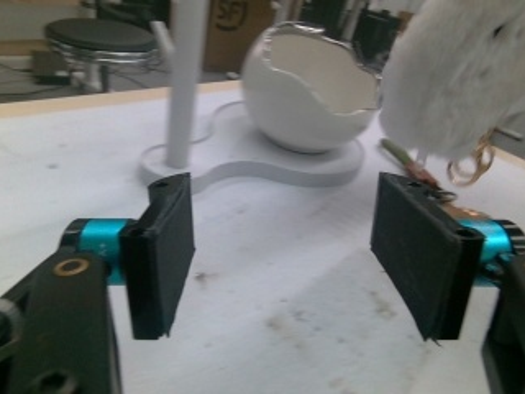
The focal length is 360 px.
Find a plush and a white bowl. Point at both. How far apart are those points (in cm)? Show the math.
Plush: pixel (468, 61), depth ≈ 21.1 cm
White bowl: pixel (320, 104), depth ≈ 29.7 cm
Difference across the image ≈ 7.2 cm
Depth difference = 29.7 - 21.1 = 8.6 cm
Straight-line distance = √(difference across the image² + depth difference²) = √(7.2² + 8.6²) = 11.2 cm
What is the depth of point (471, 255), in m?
0.071
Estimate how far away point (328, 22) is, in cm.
268.4
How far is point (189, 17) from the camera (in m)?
0.229
